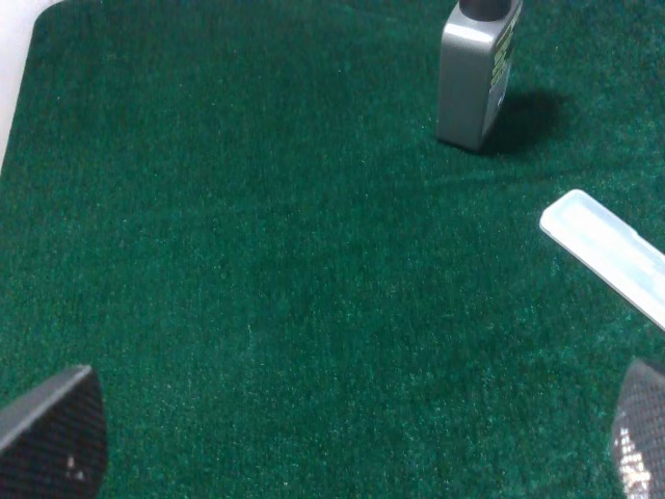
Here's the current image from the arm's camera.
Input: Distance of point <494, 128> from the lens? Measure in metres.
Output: 0.479 m
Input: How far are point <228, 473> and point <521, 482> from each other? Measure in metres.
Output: 0.161 m
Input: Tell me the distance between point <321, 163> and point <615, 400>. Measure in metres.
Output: 0.254 m
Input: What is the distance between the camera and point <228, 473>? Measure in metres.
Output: 0.358 m
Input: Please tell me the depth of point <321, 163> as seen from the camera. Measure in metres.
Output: 0.475 m
